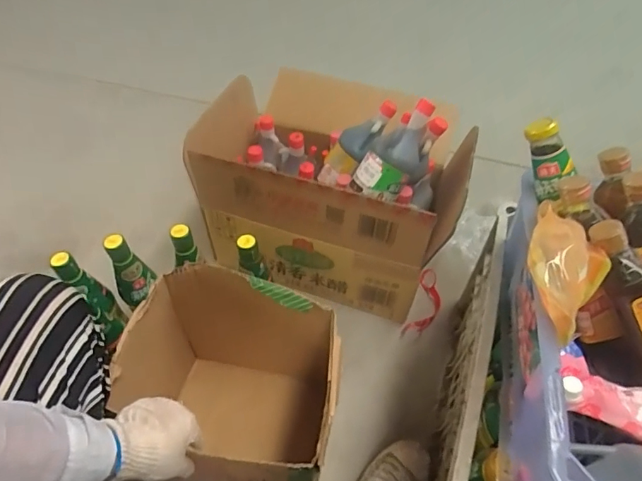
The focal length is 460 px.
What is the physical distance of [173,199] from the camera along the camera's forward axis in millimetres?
1165

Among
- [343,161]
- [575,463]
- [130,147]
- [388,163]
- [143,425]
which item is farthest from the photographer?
[130,147]

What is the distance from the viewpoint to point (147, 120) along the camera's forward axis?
1.118 meters

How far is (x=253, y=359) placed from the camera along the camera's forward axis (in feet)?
2.657

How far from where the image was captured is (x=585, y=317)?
0.570m

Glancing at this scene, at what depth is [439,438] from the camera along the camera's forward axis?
755mm

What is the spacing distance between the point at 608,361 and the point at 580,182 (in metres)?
0.253

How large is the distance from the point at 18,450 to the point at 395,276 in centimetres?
59.3

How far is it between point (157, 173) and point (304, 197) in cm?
56.8

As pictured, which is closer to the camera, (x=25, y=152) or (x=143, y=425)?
(x=143, y=425)

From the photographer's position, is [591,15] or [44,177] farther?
[591,15]

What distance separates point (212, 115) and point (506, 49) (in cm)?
138.8

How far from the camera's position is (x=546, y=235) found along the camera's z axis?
481 mm

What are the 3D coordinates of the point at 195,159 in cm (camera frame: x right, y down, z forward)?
(-20.8, -13.4, 76.3)

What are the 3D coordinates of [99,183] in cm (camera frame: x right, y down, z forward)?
(-55.5, -14.2, 115.4)

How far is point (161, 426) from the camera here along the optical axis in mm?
495

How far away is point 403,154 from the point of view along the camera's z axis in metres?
0.746

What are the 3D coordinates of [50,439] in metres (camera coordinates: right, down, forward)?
(-0.226, 0.166, 0.384)

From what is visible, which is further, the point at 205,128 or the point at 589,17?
the point at 589,17

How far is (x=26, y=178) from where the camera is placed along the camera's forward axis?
3.794ft

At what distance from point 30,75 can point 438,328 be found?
3.503 ft

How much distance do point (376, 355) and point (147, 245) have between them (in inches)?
25.20

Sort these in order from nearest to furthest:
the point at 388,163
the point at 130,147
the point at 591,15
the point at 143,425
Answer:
the point at 143,425, the point at 388,163, the point at 130,147, the point at 591,15
